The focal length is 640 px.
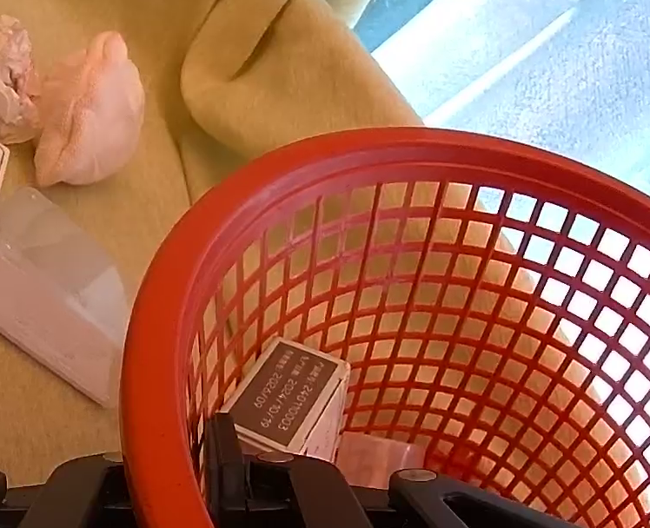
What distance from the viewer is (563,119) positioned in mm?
562

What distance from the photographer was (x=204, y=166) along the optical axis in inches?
23.89

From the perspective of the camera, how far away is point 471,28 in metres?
0.685

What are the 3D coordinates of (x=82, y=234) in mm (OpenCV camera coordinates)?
(-138, -18, 363)

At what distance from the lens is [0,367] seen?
0.257 meters

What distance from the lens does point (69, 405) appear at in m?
0.280

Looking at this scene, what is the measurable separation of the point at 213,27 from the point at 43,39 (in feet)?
0.624

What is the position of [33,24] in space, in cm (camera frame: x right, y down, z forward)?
(-23.7, -20.6, 49.5)

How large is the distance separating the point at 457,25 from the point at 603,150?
0.226 meters

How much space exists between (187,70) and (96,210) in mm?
291

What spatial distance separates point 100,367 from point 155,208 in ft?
0.645

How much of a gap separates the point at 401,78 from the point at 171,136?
280 millimetres

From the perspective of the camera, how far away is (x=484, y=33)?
2.206ft

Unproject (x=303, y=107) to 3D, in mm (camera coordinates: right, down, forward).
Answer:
(-16, -142, 595)

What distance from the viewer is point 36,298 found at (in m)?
0.288

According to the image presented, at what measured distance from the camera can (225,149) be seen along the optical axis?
0.639 metres

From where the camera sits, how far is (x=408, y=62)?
0.724 metres

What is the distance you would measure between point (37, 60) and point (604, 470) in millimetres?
463
